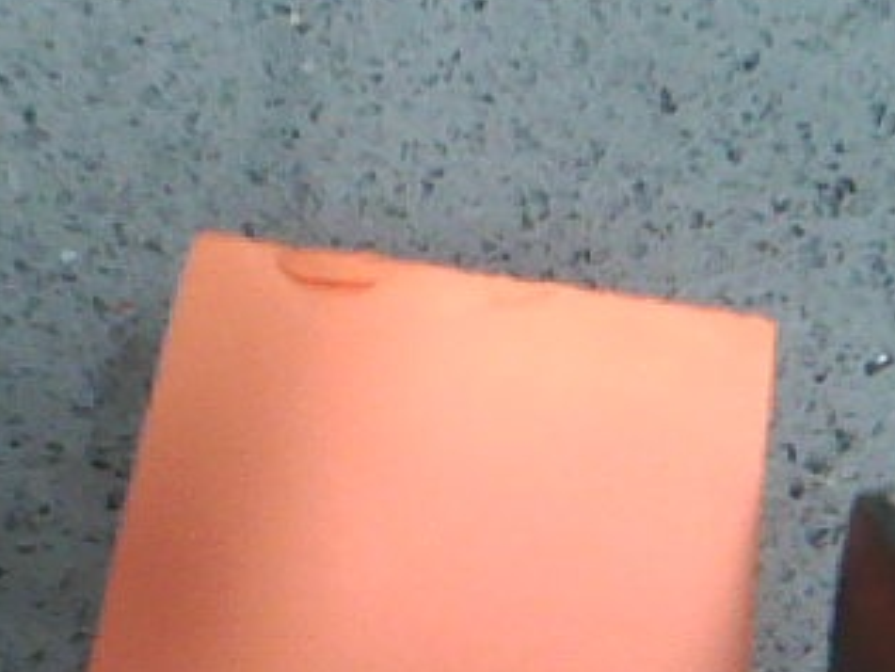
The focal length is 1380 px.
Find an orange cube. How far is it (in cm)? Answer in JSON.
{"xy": [424, 648], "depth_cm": 12.8}
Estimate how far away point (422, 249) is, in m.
0.205
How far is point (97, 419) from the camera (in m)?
0.199
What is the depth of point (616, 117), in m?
0.209
